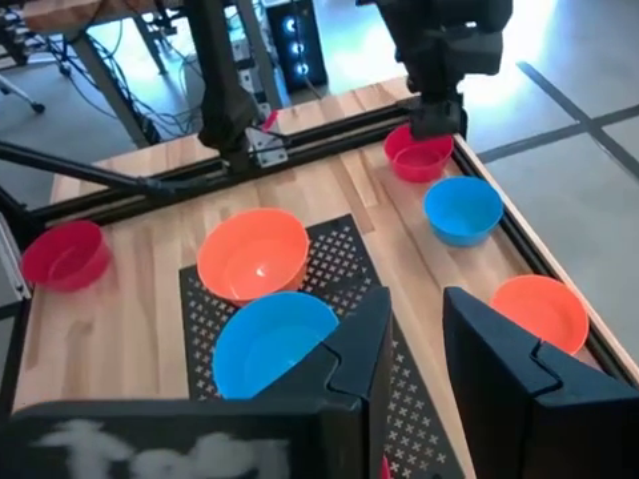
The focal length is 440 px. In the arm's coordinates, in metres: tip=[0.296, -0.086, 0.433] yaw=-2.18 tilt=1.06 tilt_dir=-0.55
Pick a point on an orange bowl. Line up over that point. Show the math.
Orange bowl: pixel (252, 253)
Going straight down, the gripper lands: below the picture
Offset right in the picture ~ -0.200 m
Offset up in the picture ~ 0.258 m
Picture right, in the arm's axes = (cos(yaw), sin(yaw)) = (cos(-2.18), sin(-2.18)) = (-0.572, -0.820)
Picture up, in the arm's axes = (-sin(yaw), cos(yaw)) = (0.820, -0.572)
Move = offset right * picture right + offset up * picture up = -0.200 * (-0.572, -0.820) + 0.258 * (0.820, -0.572) = (0.326, 0.016) m
Goal = tip + move = (0.296, -0.086) + (0.326, 0.016) = (0.622, -0.070) m
Length of the move = sqrt(0.326**2 + 0.016**2) = 0.326 m
Already lined up (within 0.02 m)? 0.326 >= 0.02, so no
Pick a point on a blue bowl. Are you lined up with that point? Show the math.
Blue bowl: pixel (273, 331)
Going straight down, the gripper lands: below the picture
Offset right in the picture ~ -0.155 m
Offset up in the picture ~ 0.150 m
Picture right, in the arm's axes = (cos(yaw), sin(yaw)) = (cos(-2.18), sin(-2.18)) = (-0.572, -0.820)
Picture up, in the arm's axes = (-sin(yaw), cos(yaw)) = (0.820, -0.572)
Move = offset right * picture right + offset up * picture up = -0.155 * (-0.572, -0.820) + 0.150 * (0.820, -0.572) = (0.212, 0.041) m
Goal = tip + move = (0.296, -0.086) + (0.212, 0.041) = (0.508, -0.045) m
Length of the move = sqrt(0.212**2 + 0.041**2) = 0.216 m
Lined up (within 0.02 m)? 0.216 >= 0.02, so no
